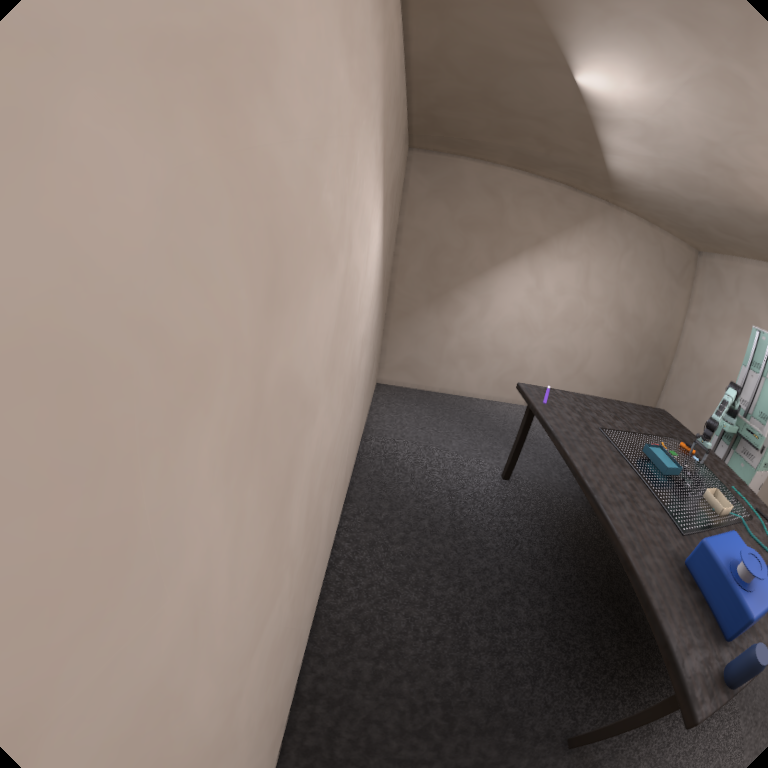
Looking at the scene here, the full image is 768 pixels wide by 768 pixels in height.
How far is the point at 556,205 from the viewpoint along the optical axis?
2648 millimetres

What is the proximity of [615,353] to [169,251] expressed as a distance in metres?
4.263

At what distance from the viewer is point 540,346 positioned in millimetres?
3271

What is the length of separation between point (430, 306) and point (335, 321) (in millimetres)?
2518

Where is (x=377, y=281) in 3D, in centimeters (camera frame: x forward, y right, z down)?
(187.2, -4.0, -62.4)

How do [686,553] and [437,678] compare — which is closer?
[686,553]

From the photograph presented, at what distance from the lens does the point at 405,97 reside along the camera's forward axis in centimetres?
147.9

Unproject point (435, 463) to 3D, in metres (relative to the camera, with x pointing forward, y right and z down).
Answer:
(2.348, 0.391, 0.604)

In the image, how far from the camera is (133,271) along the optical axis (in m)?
0.158

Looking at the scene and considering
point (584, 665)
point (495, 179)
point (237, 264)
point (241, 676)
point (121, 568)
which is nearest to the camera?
point (121, 568)

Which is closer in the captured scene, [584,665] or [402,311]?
[584,665]

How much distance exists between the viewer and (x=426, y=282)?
313.1 centimetres

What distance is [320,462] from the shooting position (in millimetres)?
952

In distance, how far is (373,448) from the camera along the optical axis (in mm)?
2434

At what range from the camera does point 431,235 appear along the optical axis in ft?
9.633

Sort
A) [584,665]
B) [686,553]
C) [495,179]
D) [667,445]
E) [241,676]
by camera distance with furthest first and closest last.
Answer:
[495,179]
[667,445]
[584,665]
[686,553]
[241,676]

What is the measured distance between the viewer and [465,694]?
2.698ft

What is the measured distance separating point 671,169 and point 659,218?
1462 millimetres

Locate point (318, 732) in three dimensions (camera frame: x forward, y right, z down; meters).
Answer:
(0.632, -0.237, 1.263)

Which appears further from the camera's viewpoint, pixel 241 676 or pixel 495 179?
pixel 495 179

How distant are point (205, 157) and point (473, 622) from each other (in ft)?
5.689

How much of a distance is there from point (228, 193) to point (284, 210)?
0.149m

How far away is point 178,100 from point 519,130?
8.386 feet
